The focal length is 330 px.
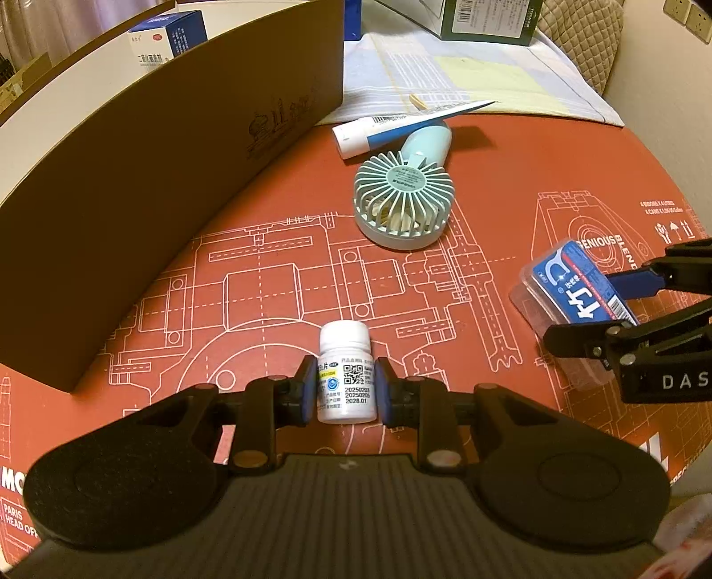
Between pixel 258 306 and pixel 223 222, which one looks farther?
pixel 223 222

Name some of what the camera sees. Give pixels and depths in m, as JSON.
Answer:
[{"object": "long brown cardboard box", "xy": [147, 177], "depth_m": 0.152}, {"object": "small white pill bottle", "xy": [346, 379], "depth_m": 0.138}, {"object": "mint green hand fan", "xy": [402, 196], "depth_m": 0.189}]

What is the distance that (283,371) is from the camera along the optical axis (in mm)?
171

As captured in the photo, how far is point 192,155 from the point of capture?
0.174 meters

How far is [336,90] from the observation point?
27.0cm

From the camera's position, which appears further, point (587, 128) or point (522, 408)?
point (587, 128)

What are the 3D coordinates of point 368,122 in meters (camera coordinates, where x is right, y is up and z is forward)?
(0.016, 0.121, 0.231)

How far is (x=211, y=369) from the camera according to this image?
6.71 inches

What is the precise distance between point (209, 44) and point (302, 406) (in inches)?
7.25

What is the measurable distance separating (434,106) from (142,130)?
10.48 inches

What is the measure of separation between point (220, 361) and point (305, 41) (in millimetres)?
227

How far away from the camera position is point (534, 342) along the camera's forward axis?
0.178 m

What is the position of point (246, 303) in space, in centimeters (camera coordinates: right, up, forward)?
(-6.0, -1.2, 19.1)

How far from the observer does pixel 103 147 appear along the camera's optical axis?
0.383ft

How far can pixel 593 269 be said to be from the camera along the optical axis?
16.3 centimetres

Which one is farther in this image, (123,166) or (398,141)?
(398,141)

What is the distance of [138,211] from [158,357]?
0.284 feet

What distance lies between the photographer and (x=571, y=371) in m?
0.157
